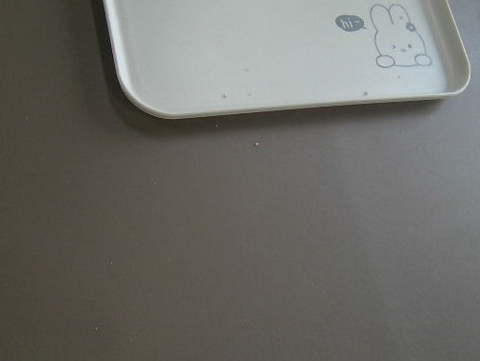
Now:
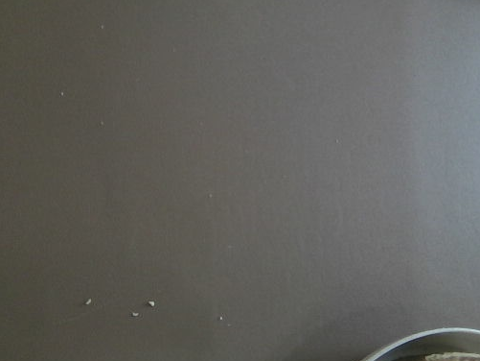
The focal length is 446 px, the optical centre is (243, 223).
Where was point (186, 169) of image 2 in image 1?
[203, 354]
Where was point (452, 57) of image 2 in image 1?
[383, 179]
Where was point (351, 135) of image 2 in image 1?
[322, 276]
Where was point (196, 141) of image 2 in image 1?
[205, 328]
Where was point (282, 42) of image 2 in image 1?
[248, 222]
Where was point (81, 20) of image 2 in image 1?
[94, 265]
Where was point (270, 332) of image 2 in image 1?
out of view
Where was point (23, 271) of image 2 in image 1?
out of view
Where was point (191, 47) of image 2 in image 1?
[181, 254]
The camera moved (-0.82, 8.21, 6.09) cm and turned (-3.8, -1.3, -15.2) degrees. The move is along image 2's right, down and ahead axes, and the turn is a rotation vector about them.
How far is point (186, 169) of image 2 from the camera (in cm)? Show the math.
In image 1: (203, 354)
Lens distortion: small
Without the rotation = (203, 354) rotated by (3.8, 1.3, 15.2) degrees = (185, 309)
Disparity in y = 309 - 169 = 140 px
Pixels from centre = 309 - 223 = 86 px
Depth = (focal length * move down - pixels from centre * move ahead) / disparity = (446 * 8.21 - 86 * 6.09) / 140 = (3661.66 - 523.74) / 140 = 3137.92 / 140 = 22.4 cm
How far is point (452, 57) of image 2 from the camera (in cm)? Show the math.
In image 1: (383, 179)
Lens distortion: small
Without the rotation = (383, 179) rotated by (3.8, 1.3, 15.2) degrees = (406, 189)
Disparity in y = 189 - 57 = 132 px
Pixels from centre = 189 - 223 = -34 px
Depth = (focal length * move down - pixels from centre * move ahead) / disparity = (446 * 8.21 - (-34) * 6.09) / 132 = (3661.66 - (-207.06)) / 132 = 3868.72 / 132 = 29.3 cm
